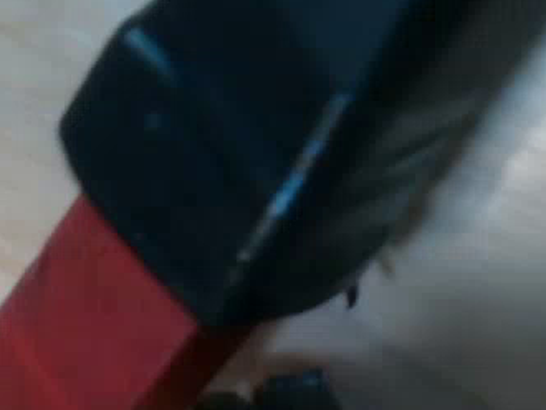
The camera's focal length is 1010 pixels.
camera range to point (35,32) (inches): 4.9
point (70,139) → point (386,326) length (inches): 1.4
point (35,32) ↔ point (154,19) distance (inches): 1.7
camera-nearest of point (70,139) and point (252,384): point (70,139)
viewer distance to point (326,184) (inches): 3.2
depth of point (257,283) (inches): 3.4
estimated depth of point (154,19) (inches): 3.4
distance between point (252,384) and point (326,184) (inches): 1.6
